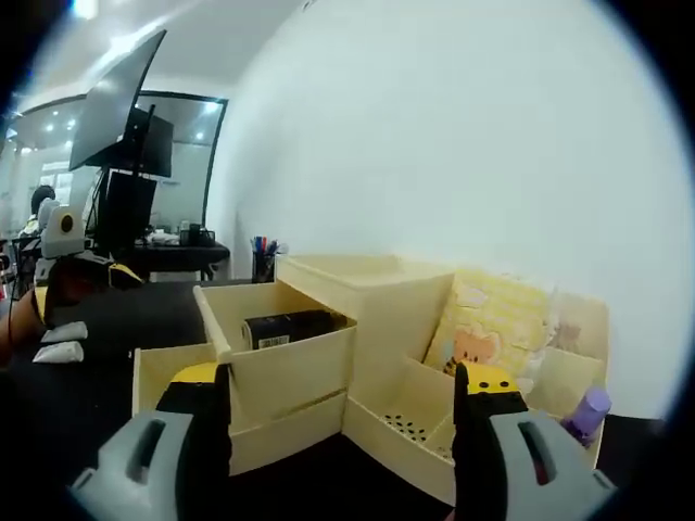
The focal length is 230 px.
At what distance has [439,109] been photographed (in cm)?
29.5

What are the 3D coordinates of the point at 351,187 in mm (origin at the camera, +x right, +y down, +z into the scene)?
(14, -151, 462)

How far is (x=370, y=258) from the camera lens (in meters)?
0.33

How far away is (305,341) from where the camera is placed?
127 millimetres

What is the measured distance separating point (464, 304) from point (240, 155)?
52.40 inches

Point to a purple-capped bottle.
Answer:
[588,414]

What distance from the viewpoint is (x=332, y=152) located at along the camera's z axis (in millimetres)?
506

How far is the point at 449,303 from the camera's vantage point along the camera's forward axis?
227 mm

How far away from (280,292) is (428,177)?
0.27 metres

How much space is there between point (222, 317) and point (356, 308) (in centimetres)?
14.4

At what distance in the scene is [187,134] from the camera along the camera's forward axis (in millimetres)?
1755

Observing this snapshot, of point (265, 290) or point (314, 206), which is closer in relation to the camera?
point (265, 290)

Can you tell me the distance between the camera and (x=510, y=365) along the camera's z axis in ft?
0.50

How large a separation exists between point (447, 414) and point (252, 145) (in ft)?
3.98

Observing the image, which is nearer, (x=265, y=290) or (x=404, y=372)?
(x=404, y=372)

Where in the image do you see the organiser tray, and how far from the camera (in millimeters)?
[430, 391], 175 millimeters

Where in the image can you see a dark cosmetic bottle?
[287,326]

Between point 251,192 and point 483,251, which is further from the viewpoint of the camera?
point 251,192

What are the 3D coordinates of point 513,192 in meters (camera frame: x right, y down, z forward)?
(0.218, -0.087, 0.230)

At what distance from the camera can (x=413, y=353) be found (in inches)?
8.42
